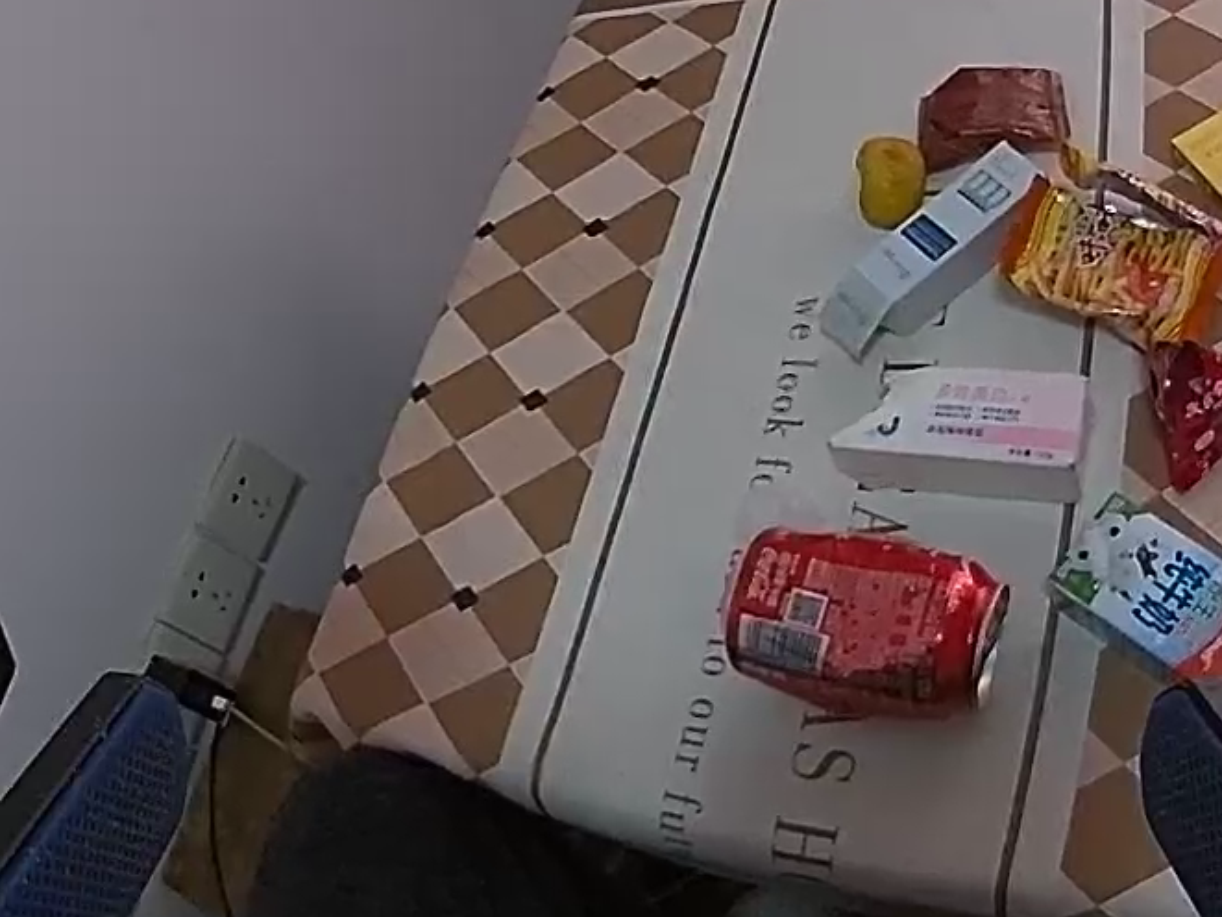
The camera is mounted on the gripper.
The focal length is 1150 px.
1. Grasp planning: width of the red can at (869, 622)? Answer in a sentence.
It measures about 0.077 meters.
2. The milk carton at (1165, 607) from the red can at (869, 622), distance? Tell me briefly.
Roughly 0.118 meters in a straight line.
